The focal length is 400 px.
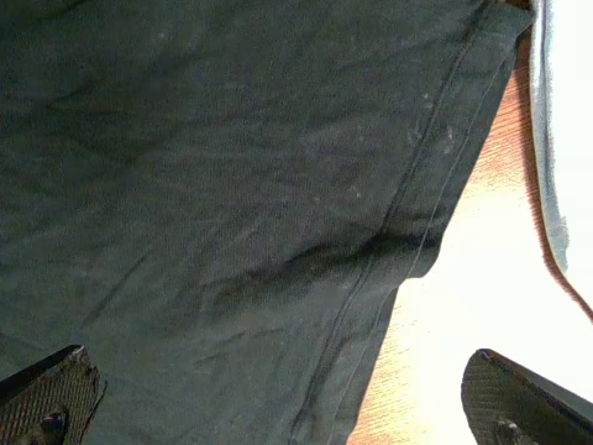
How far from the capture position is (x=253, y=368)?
249mm

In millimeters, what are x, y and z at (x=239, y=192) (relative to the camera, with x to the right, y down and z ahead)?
(-33, -17, 231)

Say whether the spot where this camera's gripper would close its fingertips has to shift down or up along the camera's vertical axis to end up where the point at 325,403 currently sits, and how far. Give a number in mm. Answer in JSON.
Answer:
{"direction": "down", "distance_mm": 80}

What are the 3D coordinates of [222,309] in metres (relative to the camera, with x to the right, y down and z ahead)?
(-0.045, 0.053, 0.241)

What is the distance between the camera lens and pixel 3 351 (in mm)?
241

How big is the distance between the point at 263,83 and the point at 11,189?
160mm

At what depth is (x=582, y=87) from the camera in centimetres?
21.8

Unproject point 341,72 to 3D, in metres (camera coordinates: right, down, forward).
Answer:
(0.025, -0.083, 0.222)

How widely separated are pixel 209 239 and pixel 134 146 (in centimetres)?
6.8

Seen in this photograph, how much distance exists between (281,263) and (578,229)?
171 millimetres

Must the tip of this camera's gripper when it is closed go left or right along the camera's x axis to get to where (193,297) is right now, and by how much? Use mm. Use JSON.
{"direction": "left", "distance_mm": 58}

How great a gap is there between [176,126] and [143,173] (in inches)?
1.30

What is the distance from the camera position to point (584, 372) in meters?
0.26

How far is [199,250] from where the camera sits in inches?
9.25

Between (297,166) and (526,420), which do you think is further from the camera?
(297,166)

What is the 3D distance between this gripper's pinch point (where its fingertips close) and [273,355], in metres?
0.16

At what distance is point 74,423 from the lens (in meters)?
0.09

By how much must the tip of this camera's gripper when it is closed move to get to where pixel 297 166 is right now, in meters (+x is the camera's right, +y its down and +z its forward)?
(0.005, -0.067, 0.135)

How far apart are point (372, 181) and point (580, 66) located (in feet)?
0.40

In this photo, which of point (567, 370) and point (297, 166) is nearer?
point (297, 166)

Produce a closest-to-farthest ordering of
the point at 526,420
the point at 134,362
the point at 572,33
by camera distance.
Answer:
the point at 526,420, the point at 572,33, the point at 134,362

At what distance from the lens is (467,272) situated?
245 millimetres

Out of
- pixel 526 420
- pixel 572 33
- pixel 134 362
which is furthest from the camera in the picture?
pixel 134 362

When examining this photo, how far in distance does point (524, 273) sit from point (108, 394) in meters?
0.27

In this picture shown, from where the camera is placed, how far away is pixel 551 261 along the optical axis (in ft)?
0.81

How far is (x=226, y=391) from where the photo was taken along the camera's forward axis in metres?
0.25

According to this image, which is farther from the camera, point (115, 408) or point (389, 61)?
point (115, 408)
